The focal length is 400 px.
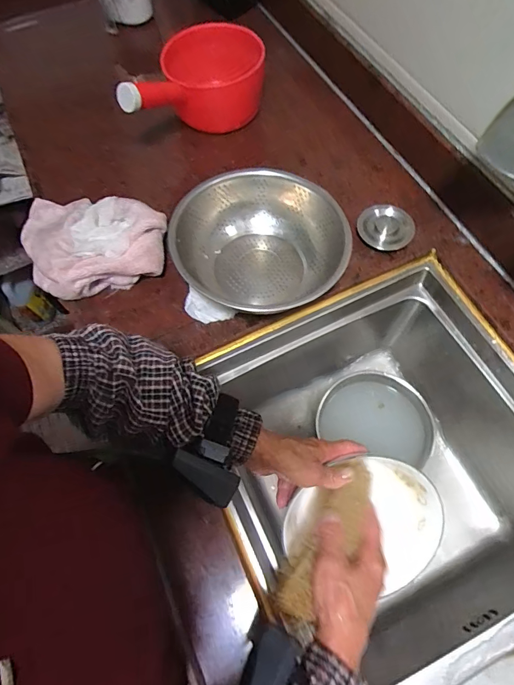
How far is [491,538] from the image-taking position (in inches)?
24.58

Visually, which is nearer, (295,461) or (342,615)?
(342,615)

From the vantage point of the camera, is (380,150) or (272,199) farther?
(380,150)

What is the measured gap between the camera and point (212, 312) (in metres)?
0.562

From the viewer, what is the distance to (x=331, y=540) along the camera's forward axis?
0.367 metres

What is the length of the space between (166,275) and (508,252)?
1.611 ft

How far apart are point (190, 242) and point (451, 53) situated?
3.250 feet

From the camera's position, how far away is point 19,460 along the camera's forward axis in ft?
0.822

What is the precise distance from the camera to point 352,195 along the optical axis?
0.654m

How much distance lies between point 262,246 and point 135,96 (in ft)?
0.945

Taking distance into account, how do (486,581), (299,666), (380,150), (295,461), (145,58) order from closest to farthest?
(299,666) → (295,461) → (486,581) → (380,150) → (145,58)

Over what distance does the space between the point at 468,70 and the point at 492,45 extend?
0.222 feet

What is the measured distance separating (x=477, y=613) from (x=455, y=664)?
7.5cm

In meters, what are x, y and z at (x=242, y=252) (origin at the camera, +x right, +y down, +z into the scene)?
(-0.022, -0.140, 0.612)

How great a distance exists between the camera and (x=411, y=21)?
3.385 ft

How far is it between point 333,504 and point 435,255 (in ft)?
1.335

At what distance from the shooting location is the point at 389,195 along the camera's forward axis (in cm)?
64.6

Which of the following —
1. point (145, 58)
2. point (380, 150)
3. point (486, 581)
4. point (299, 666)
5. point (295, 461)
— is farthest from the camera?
point (145, 58)

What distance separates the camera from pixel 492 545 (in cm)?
61.5

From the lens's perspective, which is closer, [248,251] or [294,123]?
[248,251]

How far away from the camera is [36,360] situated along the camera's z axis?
0.310 m

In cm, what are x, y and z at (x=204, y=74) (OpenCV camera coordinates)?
(-10.6, -54.5, 80.3)

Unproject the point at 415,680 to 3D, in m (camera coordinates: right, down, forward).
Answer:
(0.171, 0.364, 0.425)
